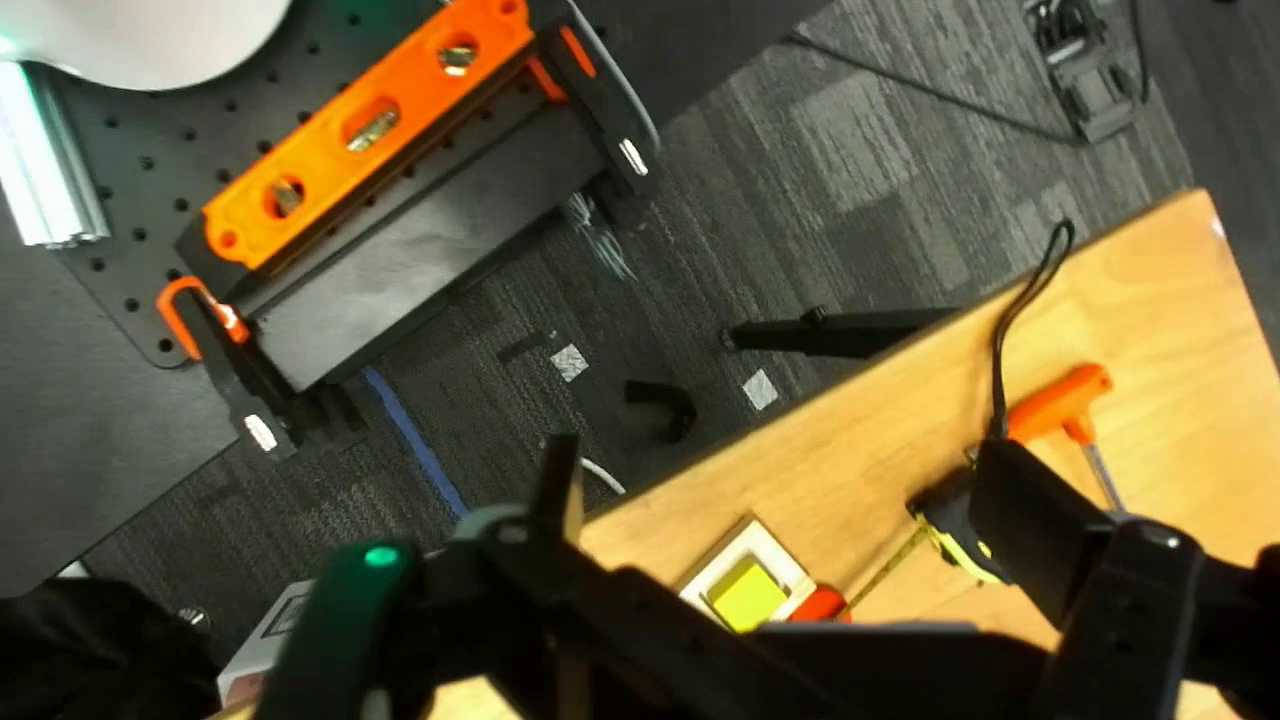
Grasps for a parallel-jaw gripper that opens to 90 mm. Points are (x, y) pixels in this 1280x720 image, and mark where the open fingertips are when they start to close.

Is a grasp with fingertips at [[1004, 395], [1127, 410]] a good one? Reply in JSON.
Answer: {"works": false, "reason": "slips"}

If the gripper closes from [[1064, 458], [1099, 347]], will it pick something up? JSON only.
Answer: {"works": true}

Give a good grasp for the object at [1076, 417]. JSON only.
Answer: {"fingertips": [[1027, 458], [1105, 347]]}

